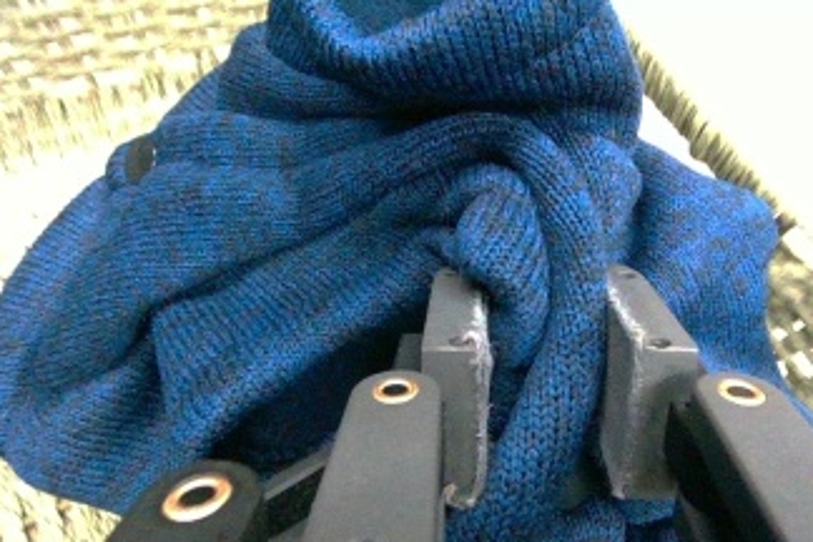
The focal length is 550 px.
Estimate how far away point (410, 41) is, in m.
0.092
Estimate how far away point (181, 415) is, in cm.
9.3
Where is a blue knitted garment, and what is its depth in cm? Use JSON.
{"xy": [402, 139], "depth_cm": 10.6}
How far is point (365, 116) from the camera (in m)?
0.114
